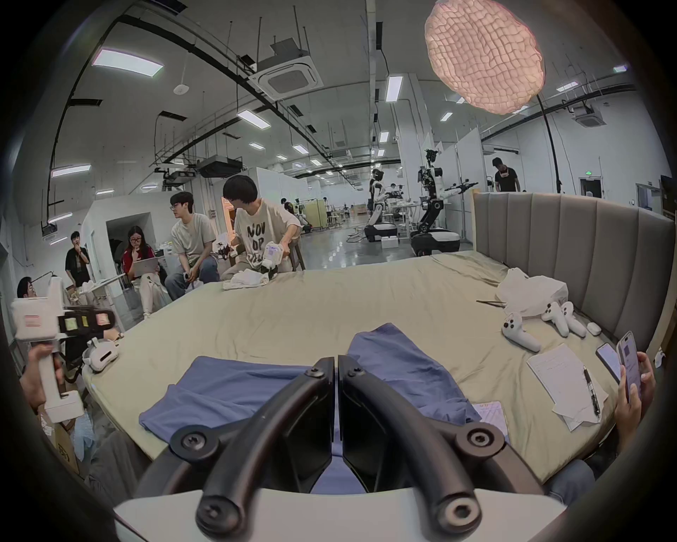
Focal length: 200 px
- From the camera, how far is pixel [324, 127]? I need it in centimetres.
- Approximately 651.9 cm.
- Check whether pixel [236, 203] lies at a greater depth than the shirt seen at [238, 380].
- yes
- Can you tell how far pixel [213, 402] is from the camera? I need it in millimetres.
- Estimated at 317 mm.
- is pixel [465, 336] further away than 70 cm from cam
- no
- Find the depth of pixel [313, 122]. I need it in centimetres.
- Its depth is about 631.2 cm.
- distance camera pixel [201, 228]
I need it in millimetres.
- I'd estimate 1662 mm.
